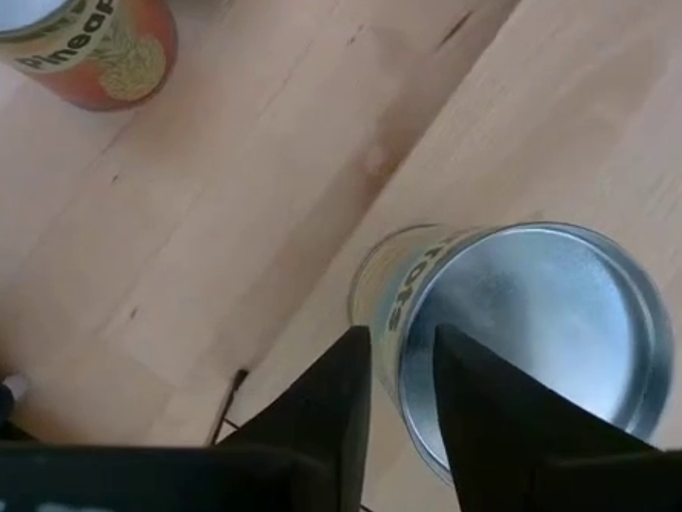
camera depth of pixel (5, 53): 15 cm
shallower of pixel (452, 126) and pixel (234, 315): pixel (452, 126)
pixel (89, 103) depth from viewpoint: 22 cm
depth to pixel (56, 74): 17 cm
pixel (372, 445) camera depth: 21 cm
